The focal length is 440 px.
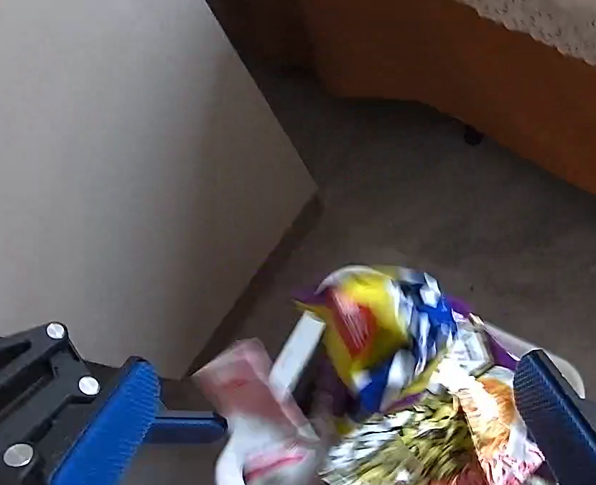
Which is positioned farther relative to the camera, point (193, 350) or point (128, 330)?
point (193, 350)

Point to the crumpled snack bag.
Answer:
[410, 414]

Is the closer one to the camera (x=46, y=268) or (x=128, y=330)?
(x=46, y=268)

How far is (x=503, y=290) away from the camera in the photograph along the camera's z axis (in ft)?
1.80

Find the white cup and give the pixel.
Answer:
[259,414]

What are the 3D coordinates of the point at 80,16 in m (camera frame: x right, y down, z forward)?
(-0.151, -0.151, 0.244)

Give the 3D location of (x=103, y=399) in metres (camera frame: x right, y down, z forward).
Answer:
(-0.046, 0.036, 0.091)

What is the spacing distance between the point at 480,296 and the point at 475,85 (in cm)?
28.2

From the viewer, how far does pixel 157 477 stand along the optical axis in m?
0.61

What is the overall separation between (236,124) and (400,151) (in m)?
0.34

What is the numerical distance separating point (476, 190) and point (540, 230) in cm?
11.4

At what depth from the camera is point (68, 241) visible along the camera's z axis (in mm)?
333

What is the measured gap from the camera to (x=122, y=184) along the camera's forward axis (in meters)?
0.35

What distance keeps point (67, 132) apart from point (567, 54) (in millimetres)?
389

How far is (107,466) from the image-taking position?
82 mm

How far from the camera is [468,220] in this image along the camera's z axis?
0.60 m

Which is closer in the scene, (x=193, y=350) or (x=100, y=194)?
(x=100, y=194)

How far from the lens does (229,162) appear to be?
44.3 cm

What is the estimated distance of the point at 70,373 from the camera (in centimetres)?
13.5
